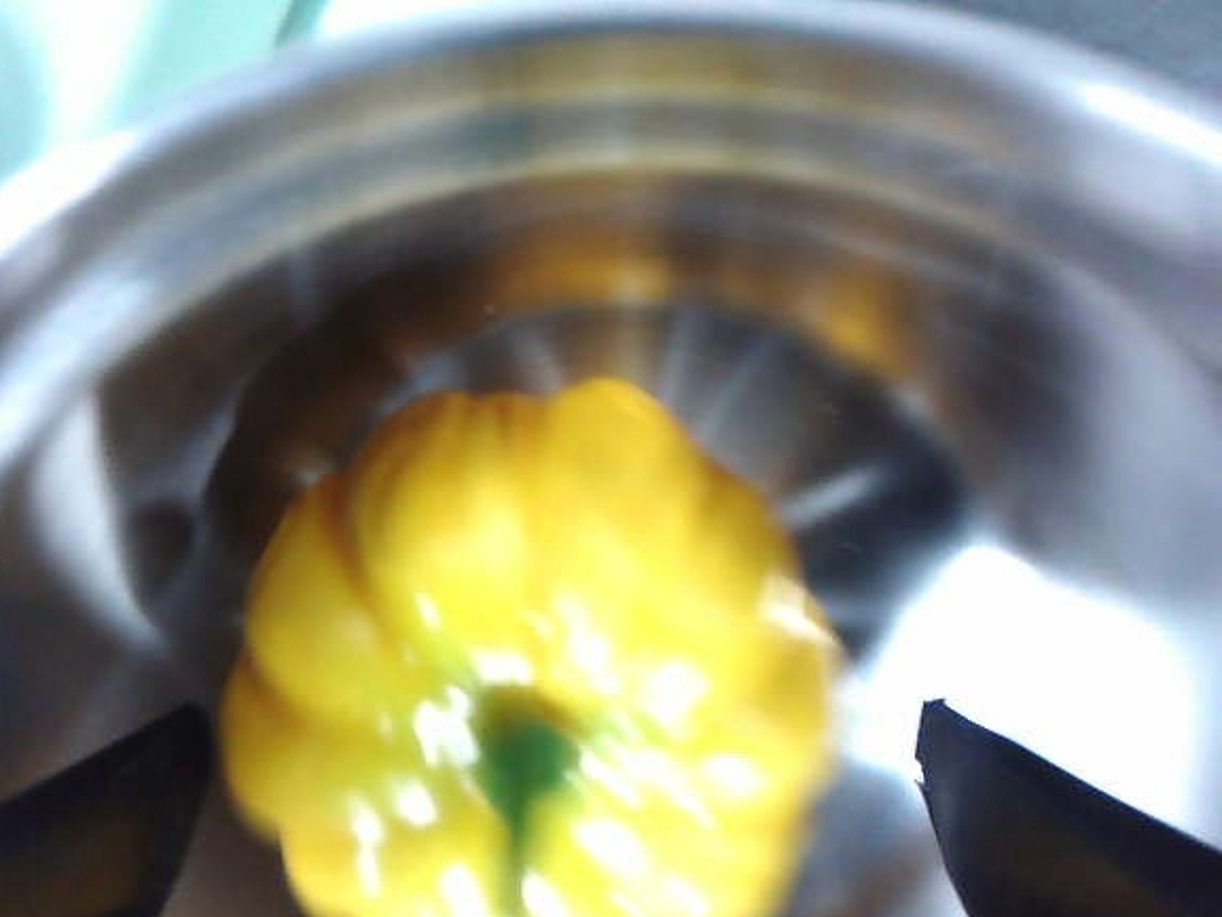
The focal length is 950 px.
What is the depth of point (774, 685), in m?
0.116
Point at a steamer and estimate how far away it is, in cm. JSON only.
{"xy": [505, 87], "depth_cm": 14.7}
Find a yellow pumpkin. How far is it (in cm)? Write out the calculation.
Pixel: (534, 678)
Edges: (284, 862), (786, 538)
Apparent span = sqrt((786 - 284)^2 + (862 - 538)^2) = 597 px
Physical span ≈ 7.7 cm
Distance = focal length * physical span / apparent span = 950 * 7.7 / 597 = 12.3 cm
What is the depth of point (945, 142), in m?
0.169
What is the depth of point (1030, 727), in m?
0.219
